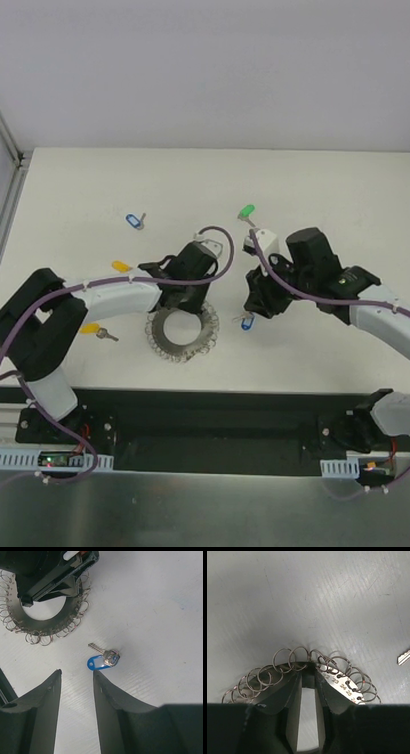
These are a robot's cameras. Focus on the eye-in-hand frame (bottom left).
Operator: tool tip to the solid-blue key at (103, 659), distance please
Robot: 0.12m.
